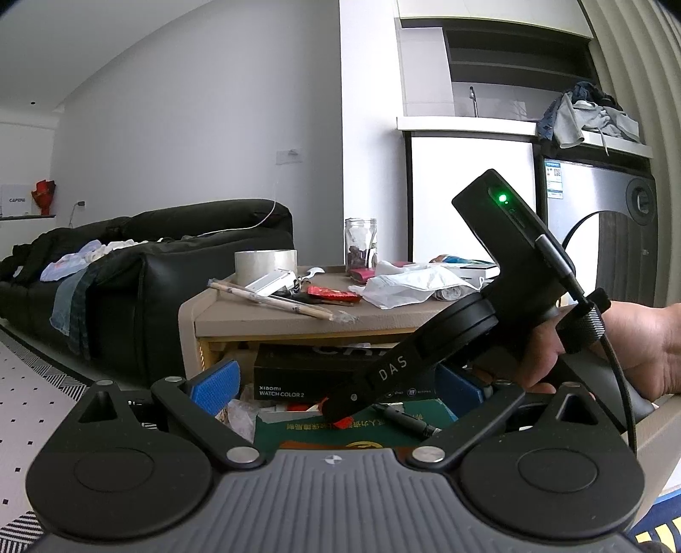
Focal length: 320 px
**Question:** Depth to the worktop at <263, 317>, please.
**Answer:** About 28.1 cm.

**Question:** Depth to the green packet at <297, 430>, please.
**Answer:** About 23.3 cm.

**Question:** Depth to the black pen at <404, 419>, please.
**Answer:** About 23.7 cm.

**Question:** Depth to the black sofa at <140, 272>, please.
**Answer:** About 74.3 cm.

**Question:** Depth to the watch box at <306, 379>, please.
**Answer:** About 27.1 cm.

**Question:** Depth to the surface at <446, 221>, please.
**Answer:** About 102.4 cm.

